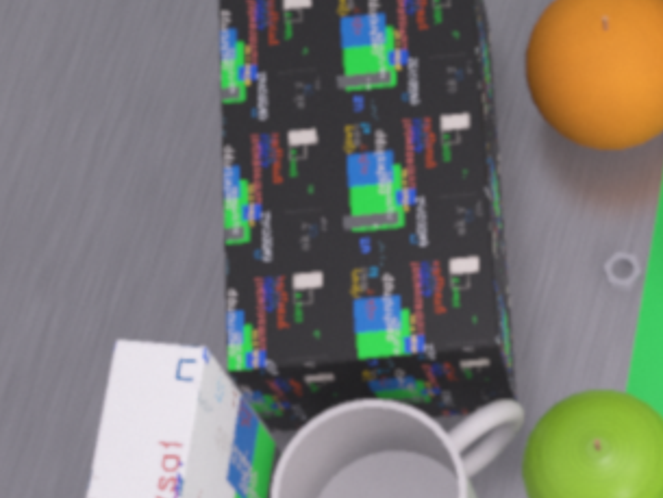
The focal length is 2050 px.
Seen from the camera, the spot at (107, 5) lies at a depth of 108.1 cm.
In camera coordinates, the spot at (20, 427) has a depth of 100.3 cm.
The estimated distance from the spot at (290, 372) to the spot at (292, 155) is 10.0 cm.
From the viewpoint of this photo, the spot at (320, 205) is 91.5 cm away.
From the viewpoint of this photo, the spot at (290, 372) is 89.8 cm away.
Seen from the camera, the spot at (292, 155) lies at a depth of 92.7 cm.
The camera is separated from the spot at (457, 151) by 91.4 cm.
